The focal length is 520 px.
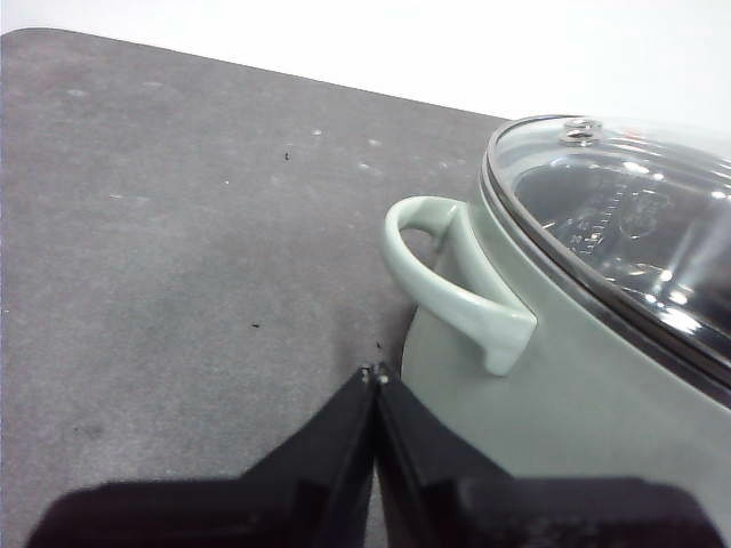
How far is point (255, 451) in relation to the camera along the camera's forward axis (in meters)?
0.24

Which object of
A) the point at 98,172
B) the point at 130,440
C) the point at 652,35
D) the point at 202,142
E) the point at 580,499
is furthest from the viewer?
the point at 652,35

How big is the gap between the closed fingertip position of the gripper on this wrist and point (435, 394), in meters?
0.09

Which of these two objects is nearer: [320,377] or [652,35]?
[320,377]

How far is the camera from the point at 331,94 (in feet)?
2.28

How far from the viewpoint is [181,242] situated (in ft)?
1.17

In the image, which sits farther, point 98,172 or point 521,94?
point 521,94

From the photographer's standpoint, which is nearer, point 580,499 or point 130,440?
point 580,499

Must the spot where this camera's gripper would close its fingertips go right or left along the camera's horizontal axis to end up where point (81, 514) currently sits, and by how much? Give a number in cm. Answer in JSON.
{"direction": "left", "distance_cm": 3.0}

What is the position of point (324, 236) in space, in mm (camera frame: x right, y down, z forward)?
(-38, -29, 400)

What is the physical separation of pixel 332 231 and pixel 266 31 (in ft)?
1.41

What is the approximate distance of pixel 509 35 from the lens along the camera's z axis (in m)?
0.73

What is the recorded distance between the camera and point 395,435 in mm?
92

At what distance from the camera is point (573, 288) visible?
15.0 cm

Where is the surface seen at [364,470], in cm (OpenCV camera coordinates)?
(-0.2, 4.1, 10.8)

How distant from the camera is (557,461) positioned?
16.6cm

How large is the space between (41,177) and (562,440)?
39.1 centimetres

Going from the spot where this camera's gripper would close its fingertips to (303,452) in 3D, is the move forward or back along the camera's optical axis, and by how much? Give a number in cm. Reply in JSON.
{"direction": "back", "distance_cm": 4.6}

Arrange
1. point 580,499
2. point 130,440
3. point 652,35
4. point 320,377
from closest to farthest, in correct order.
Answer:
point 580,499 → point 130,440 → point 320,377 → point 652,35

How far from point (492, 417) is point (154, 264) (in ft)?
0.78

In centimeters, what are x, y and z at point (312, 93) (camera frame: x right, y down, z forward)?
(-8.1, -23.8, 68.1)

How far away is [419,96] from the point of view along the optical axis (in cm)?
77.1

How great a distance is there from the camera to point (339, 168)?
511 millimetres

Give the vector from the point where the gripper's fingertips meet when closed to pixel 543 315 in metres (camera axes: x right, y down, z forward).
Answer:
(0.052, -0.014, 0.028)

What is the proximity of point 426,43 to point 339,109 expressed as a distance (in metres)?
0.18

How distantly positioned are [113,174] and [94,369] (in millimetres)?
205

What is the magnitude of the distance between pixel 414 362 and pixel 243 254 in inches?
6.62
